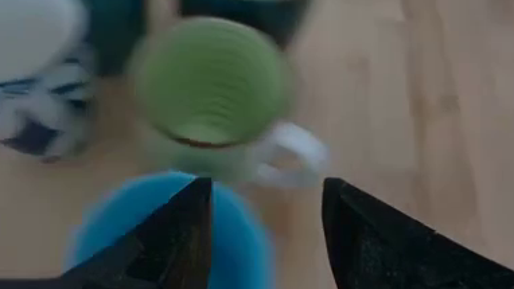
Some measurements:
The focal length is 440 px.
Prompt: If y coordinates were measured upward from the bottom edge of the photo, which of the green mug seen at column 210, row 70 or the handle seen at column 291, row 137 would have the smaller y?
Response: the handle

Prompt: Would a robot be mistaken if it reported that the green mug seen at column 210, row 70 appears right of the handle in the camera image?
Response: yes

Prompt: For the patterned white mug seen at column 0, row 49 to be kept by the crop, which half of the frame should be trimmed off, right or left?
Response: right

